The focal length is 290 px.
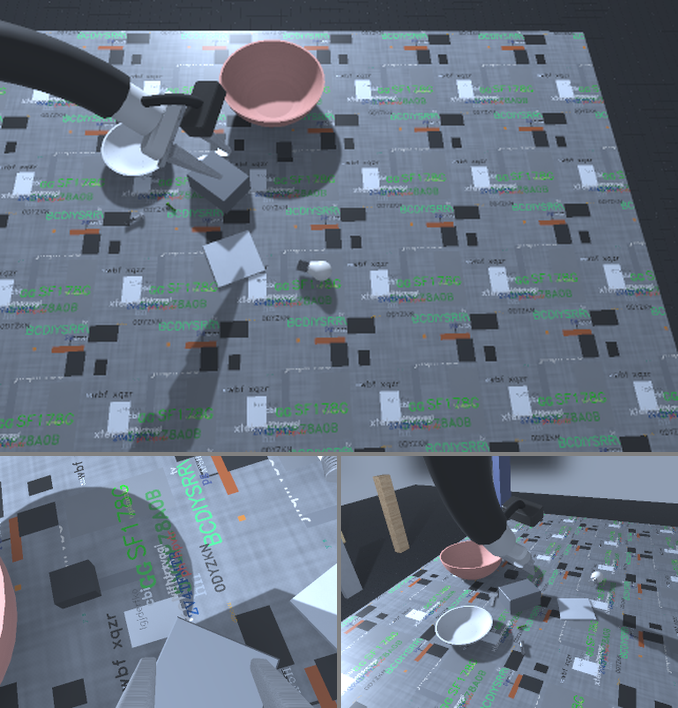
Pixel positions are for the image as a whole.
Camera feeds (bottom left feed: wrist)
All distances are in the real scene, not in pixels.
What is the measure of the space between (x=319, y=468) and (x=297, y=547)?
71 mm

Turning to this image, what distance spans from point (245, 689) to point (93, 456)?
0.222 meters

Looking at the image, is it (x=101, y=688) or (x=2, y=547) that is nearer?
(x=101, y=688)

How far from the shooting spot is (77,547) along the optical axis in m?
0.223

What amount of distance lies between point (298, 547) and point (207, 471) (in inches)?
3.64

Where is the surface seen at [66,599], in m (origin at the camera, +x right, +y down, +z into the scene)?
(-0.068, 0.012, 0.196)

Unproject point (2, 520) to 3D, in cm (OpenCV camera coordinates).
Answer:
(-13.8, -5.2, 24.2)

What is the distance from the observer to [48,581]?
216mm

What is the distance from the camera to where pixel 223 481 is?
22.8 cm

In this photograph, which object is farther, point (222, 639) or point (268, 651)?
point (268, 651)

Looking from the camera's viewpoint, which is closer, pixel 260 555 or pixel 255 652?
pixel 255 652

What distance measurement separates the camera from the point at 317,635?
0.591 ft

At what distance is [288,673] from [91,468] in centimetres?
21.8

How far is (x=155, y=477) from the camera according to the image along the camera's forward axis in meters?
0.238

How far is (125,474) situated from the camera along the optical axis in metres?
0.243

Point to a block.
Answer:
(74,584)

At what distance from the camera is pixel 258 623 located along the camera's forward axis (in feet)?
0.614

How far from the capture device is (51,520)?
236 millimetres
